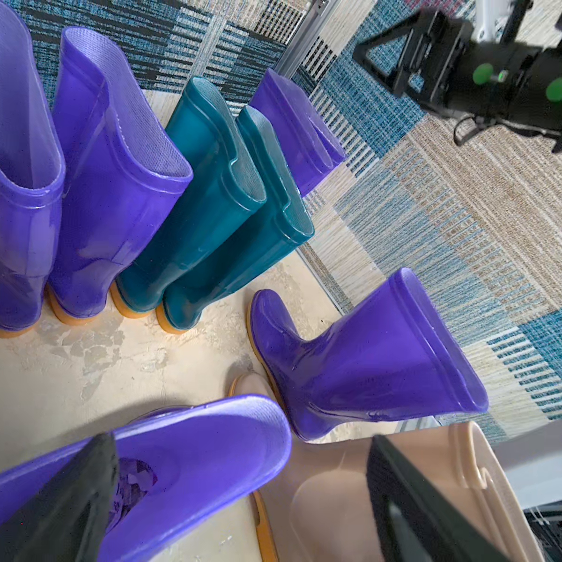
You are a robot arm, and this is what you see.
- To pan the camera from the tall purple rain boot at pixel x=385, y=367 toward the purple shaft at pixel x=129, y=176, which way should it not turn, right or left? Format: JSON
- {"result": "right"}
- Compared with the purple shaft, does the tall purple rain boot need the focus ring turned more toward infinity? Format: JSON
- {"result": "yes"}
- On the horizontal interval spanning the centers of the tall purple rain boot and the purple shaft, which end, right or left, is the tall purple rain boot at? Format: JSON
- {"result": "right"}
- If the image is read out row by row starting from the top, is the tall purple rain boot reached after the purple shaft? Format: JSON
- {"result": "yes"}
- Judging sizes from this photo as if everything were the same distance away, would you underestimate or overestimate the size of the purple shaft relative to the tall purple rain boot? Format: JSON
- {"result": "overestimate"}
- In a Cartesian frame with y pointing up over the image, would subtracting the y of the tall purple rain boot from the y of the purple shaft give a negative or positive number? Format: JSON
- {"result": "positive"}
